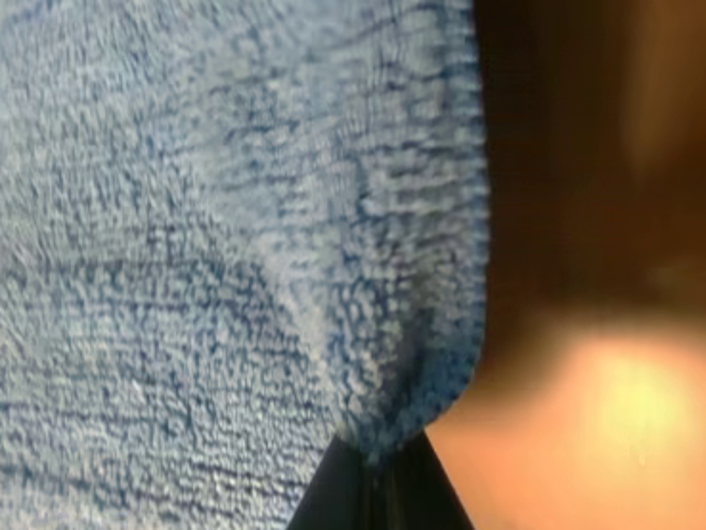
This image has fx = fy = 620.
Does the surface at (534, 199) or the surface at (190, 127) sit farther from the camera?
The surface at (190, 127), by depth.
Give an estimate of the distance between the surface at (320, 500) and the surface at (534, 199). No need to be exact.
That's roughly 56 millimetres.
Check whether the distance from the camera to the surface at (320, 385) exceeds 56 millimetres. Answer yes or no.
Yes.
i need the depth for the surface at (320, 500)
No need to be exact.
The camera is 69 millimetres from the surface at (320, 500).
Tell me which of the surface at (305, 333) and the surface at (626, 251) sits nearer to the lens.
Going with the surface at (626, 251).
distance from the surface at (190, 127) to the surface at (20, 500)? No need to be exact.
137 millimetres
